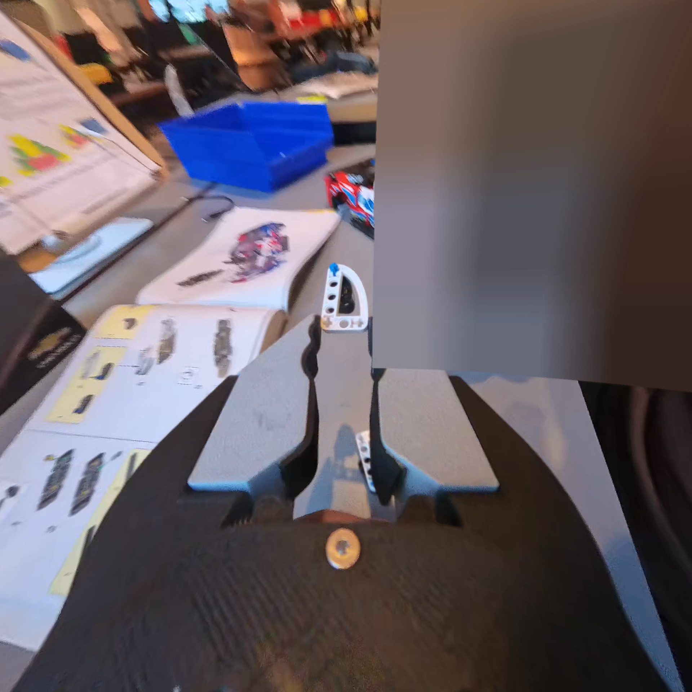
- larger camera distance the spot at pixel (152, 65) or the spot at pixel (348, 254): The spot at pixel (152, 65)
- distance between the spot at pixel (348, 254) and the spot at pixel (93, 518): 35.5 cm
- sensor-to-spot at pixel (124, 575) distance: 5.0 cm
- closer: the spot at pixel (194, 102) or the spot at pixel (93, 518): The spot at pixel (93, 518)
